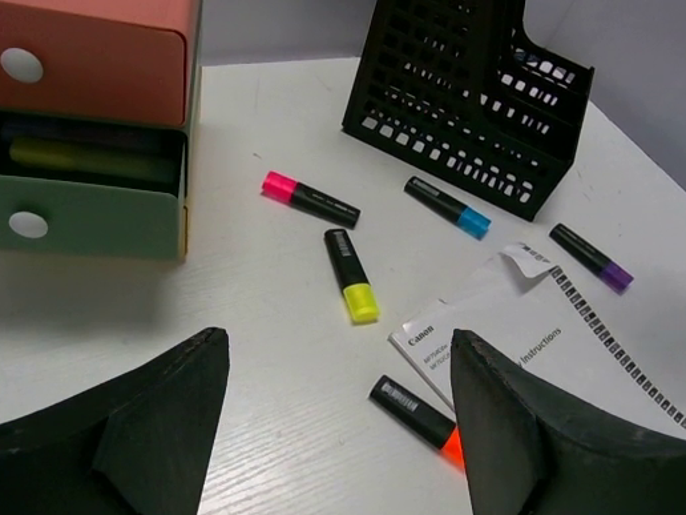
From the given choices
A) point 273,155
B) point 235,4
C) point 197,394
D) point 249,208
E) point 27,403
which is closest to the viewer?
point 197,394

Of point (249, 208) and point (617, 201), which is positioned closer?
point (249, 208)

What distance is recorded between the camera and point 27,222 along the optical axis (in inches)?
13.15

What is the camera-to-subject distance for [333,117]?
2.181 ft

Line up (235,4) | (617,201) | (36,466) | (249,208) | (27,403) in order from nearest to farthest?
(36,466), (27,403), (249,208), (235,4), (617,201)

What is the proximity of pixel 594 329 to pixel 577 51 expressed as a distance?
619 mm

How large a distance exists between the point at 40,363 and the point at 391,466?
0.918 feet

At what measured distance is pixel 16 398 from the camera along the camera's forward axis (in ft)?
1.227

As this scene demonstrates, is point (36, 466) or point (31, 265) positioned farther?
point (31, 265)

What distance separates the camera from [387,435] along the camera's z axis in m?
0.418

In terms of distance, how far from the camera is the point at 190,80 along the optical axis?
358 mm

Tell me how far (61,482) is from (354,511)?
34.9 cm

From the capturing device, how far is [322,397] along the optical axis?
42.6 centimetres

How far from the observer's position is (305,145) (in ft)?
2.030

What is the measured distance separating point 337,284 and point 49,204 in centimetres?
25.5

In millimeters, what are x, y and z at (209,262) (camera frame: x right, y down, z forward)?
(-123, 5, 485)

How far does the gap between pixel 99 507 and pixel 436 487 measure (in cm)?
37.0

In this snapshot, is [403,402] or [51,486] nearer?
[51,486]

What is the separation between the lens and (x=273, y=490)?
1.221 feet

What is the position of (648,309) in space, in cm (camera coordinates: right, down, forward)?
(34.7, 5.9, 57.9)

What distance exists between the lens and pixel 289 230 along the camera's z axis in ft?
1.743

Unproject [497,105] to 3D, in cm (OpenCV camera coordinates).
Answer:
(19.3, -18.9, 65.4)

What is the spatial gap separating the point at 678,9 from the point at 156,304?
82.6cm
